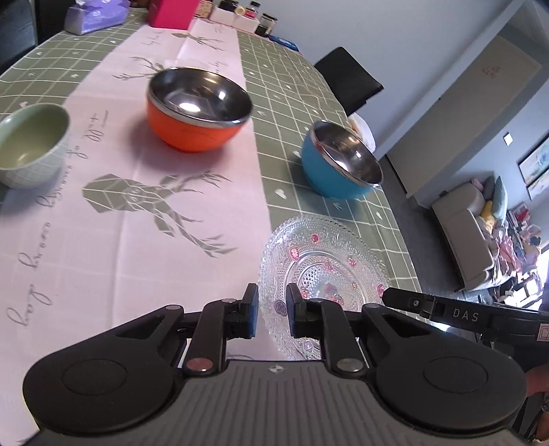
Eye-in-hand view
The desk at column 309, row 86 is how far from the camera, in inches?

About 25.4 in.

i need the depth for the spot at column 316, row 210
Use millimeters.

About 348 mm.

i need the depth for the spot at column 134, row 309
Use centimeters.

About 17.3 cm.

